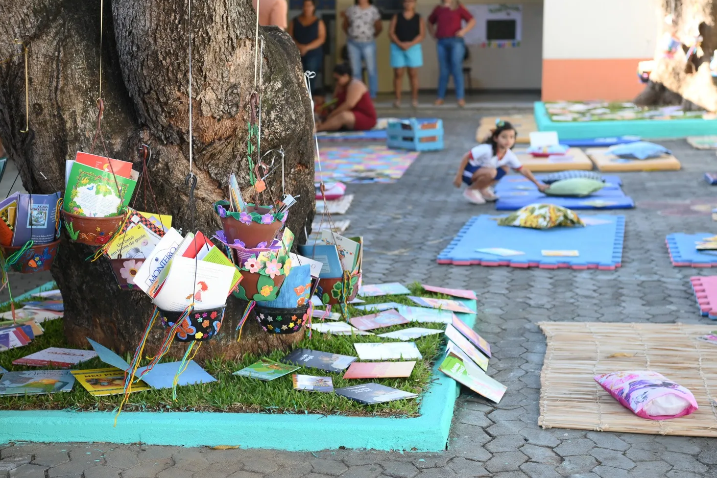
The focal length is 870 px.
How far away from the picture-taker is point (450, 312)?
5087 millimetres

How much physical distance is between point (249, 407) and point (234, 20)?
5.57ft

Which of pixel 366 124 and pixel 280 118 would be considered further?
pixel 366 124

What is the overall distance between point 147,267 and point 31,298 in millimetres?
2708

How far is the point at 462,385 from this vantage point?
4.28 meters

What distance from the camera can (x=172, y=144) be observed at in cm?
399

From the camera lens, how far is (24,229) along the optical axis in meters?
3.75

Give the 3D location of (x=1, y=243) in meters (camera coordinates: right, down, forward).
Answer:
(-1.56, 0.02, 3.81)

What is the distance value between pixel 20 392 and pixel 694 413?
9.92 ft

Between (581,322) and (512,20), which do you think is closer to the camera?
(581,322)

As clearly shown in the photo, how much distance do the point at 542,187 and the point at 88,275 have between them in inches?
223

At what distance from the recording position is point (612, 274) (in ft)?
20.4

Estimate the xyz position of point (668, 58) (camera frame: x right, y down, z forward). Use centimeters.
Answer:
(491, -287, 1381)

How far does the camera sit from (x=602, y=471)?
11.3ft

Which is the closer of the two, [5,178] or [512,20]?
[5,178]

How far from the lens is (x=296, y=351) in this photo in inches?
173

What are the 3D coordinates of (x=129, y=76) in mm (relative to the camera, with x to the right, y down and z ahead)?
(-1022, -725, 3879)

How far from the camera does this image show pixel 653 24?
15944mm

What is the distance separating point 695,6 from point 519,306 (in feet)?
30.8

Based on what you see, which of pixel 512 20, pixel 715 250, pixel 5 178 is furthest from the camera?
pixel 512 20

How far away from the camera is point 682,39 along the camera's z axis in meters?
13.5

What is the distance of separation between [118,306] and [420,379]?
1507 mm

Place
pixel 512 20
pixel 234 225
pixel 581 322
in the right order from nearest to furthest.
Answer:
pixel 234 225 < pixel 581 322 < pixel 512 20
